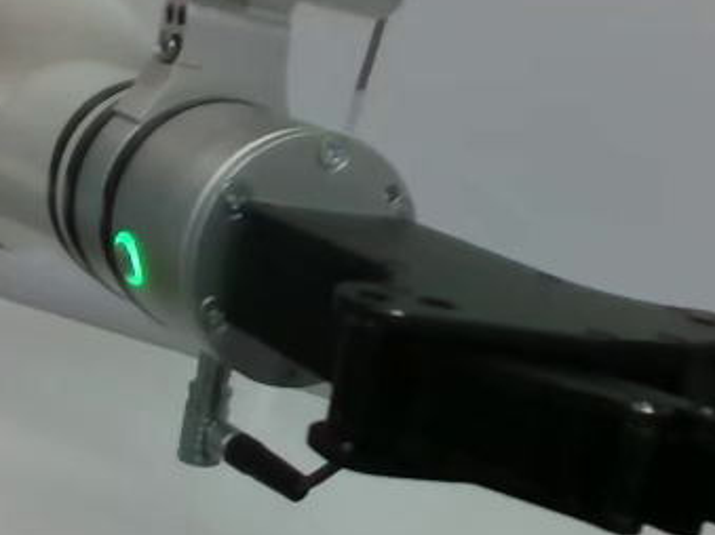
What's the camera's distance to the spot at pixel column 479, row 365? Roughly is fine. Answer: 7 in.
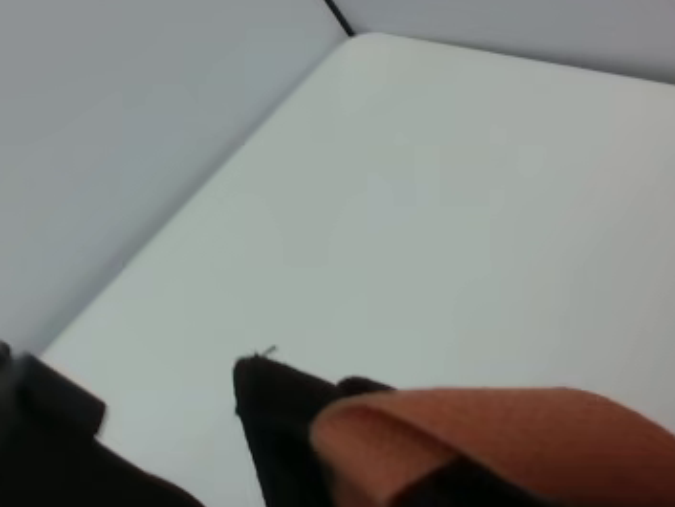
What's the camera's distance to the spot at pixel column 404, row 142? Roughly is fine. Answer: 26 in.
